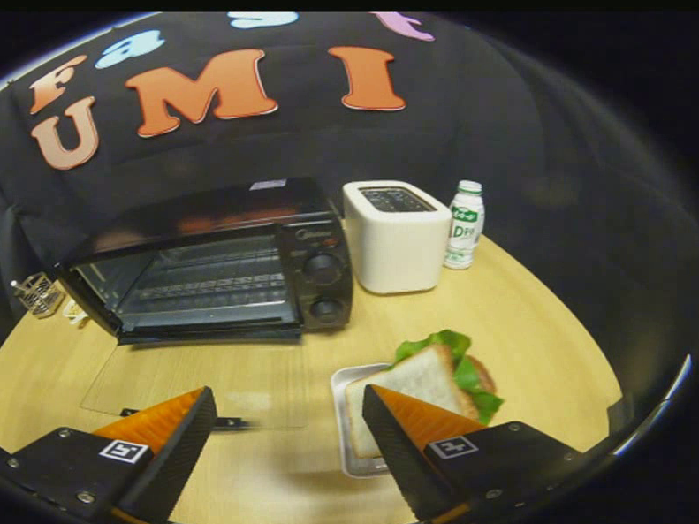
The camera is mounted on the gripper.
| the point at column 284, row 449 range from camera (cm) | 22.6 |
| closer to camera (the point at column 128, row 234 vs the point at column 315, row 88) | point at column 128, row 234 |
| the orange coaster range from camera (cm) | can't see any orange coaster |
